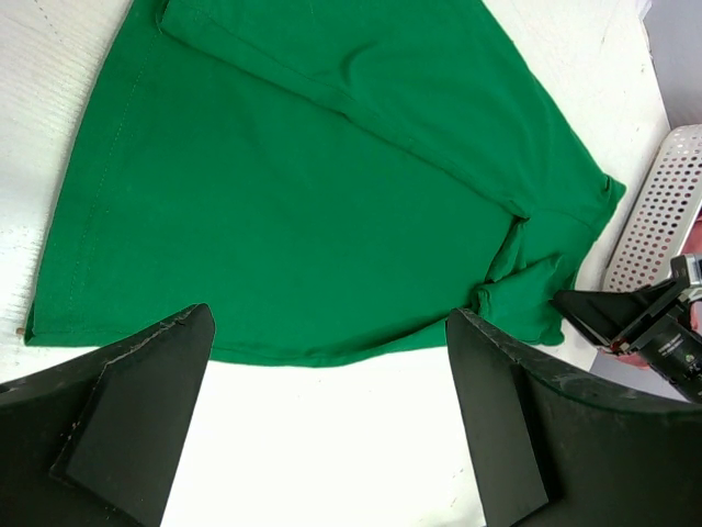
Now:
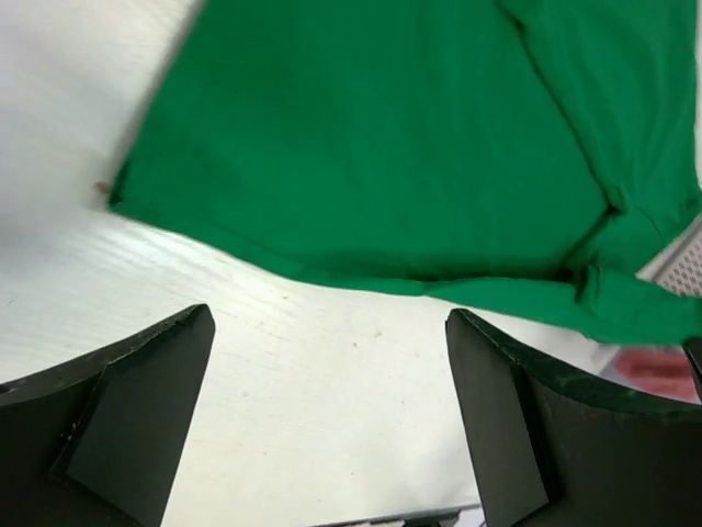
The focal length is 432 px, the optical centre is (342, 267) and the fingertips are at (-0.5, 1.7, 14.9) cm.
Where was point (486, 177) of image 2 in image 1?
[368, 231]
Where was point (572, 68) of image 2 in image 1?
[411, 126]
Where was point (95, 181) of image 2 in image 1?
[15, 331]
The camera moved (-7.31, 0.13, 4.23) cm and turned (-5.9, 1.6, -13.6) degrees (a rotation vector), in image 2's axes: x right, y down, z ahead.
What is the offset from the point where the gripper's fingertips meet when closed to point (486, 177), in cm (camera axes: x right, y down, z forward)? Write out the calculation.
Same point in image 1: (368, 231)
Lens distortion: small
Without the rotation = (368, 231) rotated by (5.9, -1.6, 13.6) degrees = (369, 192)
Parallax in x = 369 − 486 = -117 px
Pixels from centre = 369 − 342 = 27 px
Depth = (focal length × move right − pixels from centre × move ahead) / parallax = (432 × (-7.31) − 27 × 4.23) / (-117) = (-3157.92 − 114.21) / (-117) = -3272.13 / (-117) = 28.0 cm
Right of the camera = (x − centre x) × depth / focal length = (486 − 342) × 28.0 / 432 = 9.3 cm
Down from the camera = (y − centre y) × depth / focal length = (177 − 267) × 28.0 / 432 = -5.8 cm
From the fingertips = (right, down, depth) − fingertips = (9.3, -5.8, 28.0) − (-0.5, 1.7, 14.9) = (9.8, -7.5, 13.1) cm
Is that point where the fingertips would close? no
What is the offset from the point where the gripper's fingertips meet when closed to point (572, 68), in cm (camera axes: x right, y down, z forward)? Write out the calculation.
Same point in image 1: (411, 126)
Lens distortion: small
Without the rotation = (411, 126) rotated by (5.9, -1.6, 13.6) degrees = (439, 96)
Parallax in x = 439 − 572 = -133 px
Pixels from centre = 439 − 342 = 97 px
Depth = (focal length × move right − pixels from centre × move ahead) / parallax = (432 × (-7.31) − 97 × 4.23) / (-133) = (-3157.92 − 410.31) / (-133) = -3568.23 / (-133) = 26.8 cm
Right of the camera ≈ 14.4 cm
Down from the camera ≈ -12.5 cm
From the fingertips = (right, down, depth) − fingertips = (14.4, -12.5, 26.8) − (-0.5, 1.7, 14.9) = (14.9, -14.2, 11.9) cm
Is that point where the fingertips would close? no
